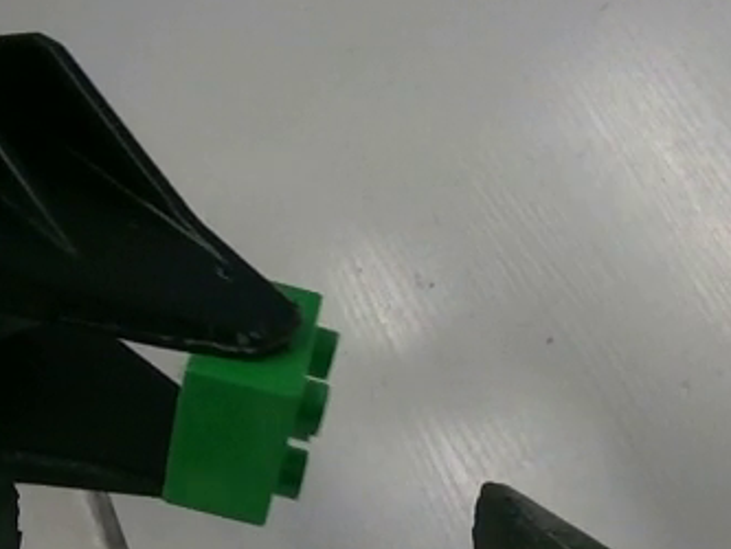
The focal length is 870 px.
How far ahead of the fingertips, along the gripper's axis, is the small green plastic lego brick seen at (x=242, y=409)? Tell me briefly. Answer: About 0.2 in.
